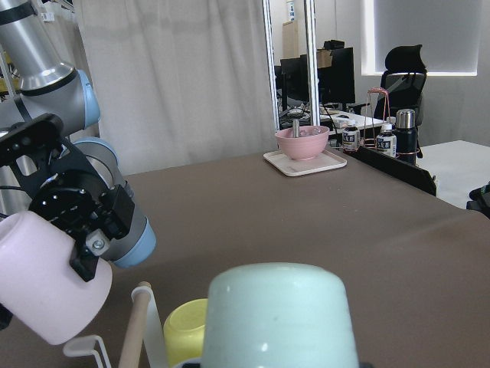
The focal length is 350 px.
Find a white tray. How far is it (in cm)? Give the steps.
Position in the image: (325, 161)
Endpoints: (270, 163), (346, 163)
Size in pixels = 346 - 270 = 76 px
True size ≈ 26.2 cm
Distance from the camera = focal length * true size / size in pixels = 350 * 26.2 / 76 = 120.7 cm
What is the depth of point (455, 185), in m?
1.15
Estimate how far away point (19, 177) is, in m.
0.38
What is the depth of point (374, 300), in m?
0.54
